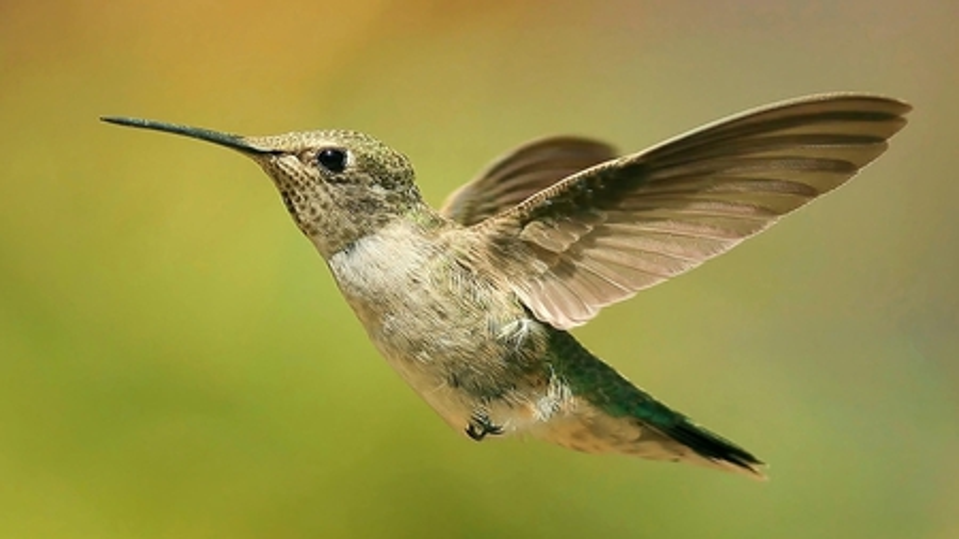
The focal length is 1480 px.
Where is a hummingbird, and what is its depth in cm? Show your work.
Position in the image: (550, 254)
Edge pixels: (103, 120), (902, 126)
Apparent size = √((902 - 103)² + (126 - 120)²) = 799 px
True size ≈ 9.2 cm
Distance = focal length · true size / apparent size = 1480 · 9.2 / 799 = 17.0 cm
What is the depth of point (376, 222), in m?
0.17
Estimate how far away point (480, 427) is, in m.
0.18
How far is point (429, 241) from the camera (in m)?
0.18
